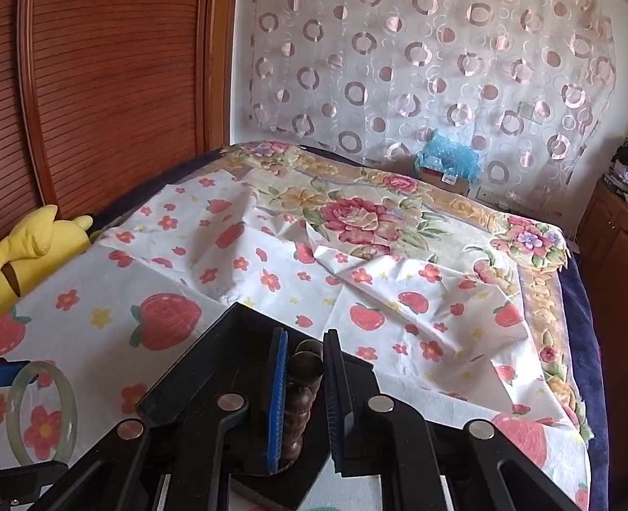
In the real scene, pixel column 158, row 317 and pixel column 456, row 112 are separated by 190.3 centimetres, point to point.
Pixel column 456, row 112 has a depth from the camera of 165.8 centimetres.
The range from the camera to pixel column 158, row 317 is 31.9 centimetres.
Pixel column 373, row 197 lies at roughly 118.3 centimetres from the camera.
Of pixel column 28, row 259 and pixel column 565, row 150, the camera is farther from pixel column 565, row 150.
The distance from the camera to pixel column 120, row 371 comes out to 25.9 centimetres.
Looking through the camera, pixel column 361, row 68 is about 170.3 centimetres away.
